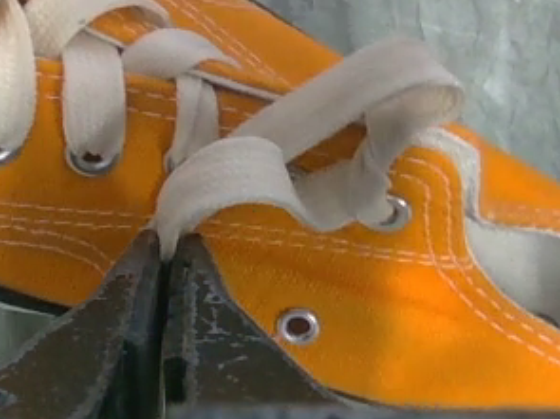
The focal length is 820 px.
Compare the depth of point x=18, y=124 and point x=528, y=129; which is closer to the camera? Tell me briefly.

Between point x=18, y=124 and point x=528, y=129, the one more in the foreground is point x=18, y=124.

How far into the scene is point x=403, y=90, counting from the camera, in meters? Tell me briefly.

Relative to the camera, point x=403, y=90 sits at a depth of 0.133 m.

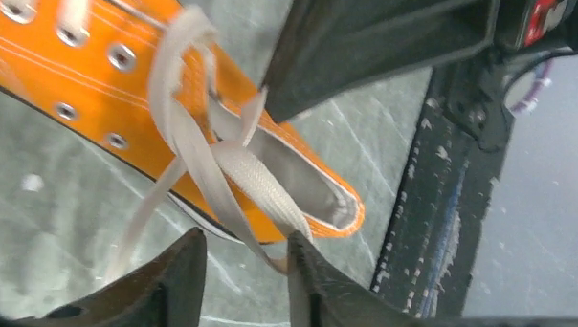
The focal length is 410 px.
Compare the depth of point x=515, y=78 and point x=167, y=163; which is closer to the camera? Tell me briefly.

Between point x=515, y=78 and point x=167, y=163, the one more in the foreground is point x=167, y=163.

How far into the scene is point x=562, y=42, counting from the camera, in meters? Tell me briefly.

Relative to the camera, point x=562, y=42 sits at a depth of 0.322 m.

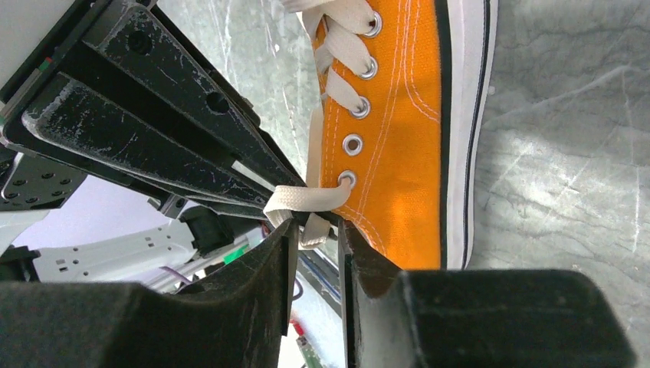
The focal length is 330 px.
Compare the depth of point x=566, y=116 and point x=97, y=246; which is closer to the camera? Tell me briefly.

Between point x=566, y=116 and point x=97, y=246, the one more in the foreground is point x=566, y=116.

How far into the scene is point x=488, y=221, counting from the camera, in meters? Tell me briefly.

Relative to the camera, point x=488, y=221 sits at a depth of 0.176 m.

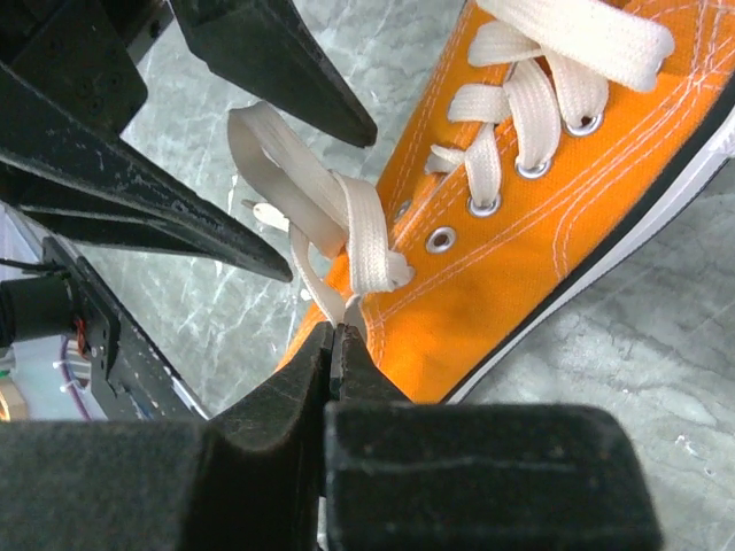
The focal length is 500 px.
Compare the depth of point x=679, y=402 and point x=361, y=255; which is closer to the camera? Tell me briefly.

Between point x=679, y=402 and point x=361, y=255, the one more in the foreground is point x=361, y=255.

How far into the scene is point x=488, y=163, counting from the camera, in meters? Tell me briefly.

Relative to the camera, point x=488, y=163 sits at a depth of 0.133 m.

